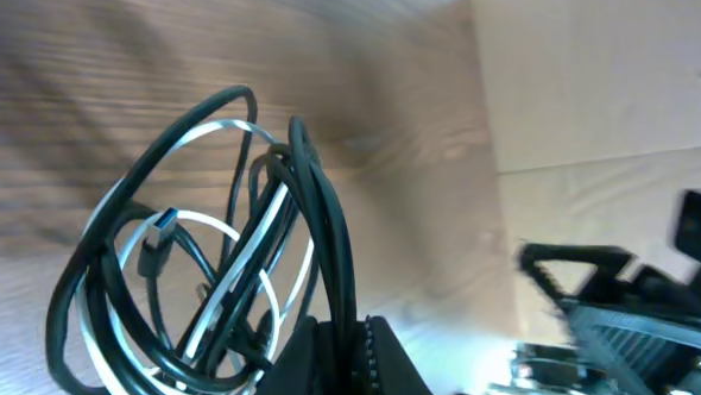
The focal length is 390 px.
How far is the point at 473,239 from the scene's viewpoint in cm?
75.0

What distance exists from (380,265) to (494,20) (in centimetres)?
64.7

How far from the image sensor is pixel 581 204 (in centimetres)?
79.9

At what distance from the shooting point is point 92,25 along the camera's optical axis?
0.838ft

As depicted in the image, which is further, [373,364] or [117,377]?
[117,377]

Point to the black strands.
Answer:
[317,214]

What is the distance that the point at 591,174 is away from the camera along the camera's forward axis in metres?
0.780

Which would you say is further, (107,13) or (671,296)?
(107,13)

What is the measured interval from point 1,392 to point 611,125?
910mm

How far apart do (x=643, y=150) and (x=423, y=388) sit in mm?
857

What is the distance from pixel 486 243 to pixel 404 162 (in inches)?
13.52

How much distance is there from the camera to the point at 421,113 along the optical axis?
0.624 metres

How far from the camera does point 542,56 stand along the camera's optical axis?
79.8cm

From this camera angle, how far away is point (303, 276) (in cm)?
37.2

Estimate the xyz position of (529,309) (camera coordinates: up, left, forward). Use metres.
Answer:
(-0.268, -0.427, 0.919)

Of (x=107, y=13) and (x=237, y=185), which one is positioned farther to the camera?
(x=237, y=185)

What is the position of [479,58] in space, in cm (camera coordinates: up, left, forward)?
(31.0, -28.9, 87.2)

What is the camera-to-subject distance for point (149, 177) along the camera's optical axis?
27.6 cm
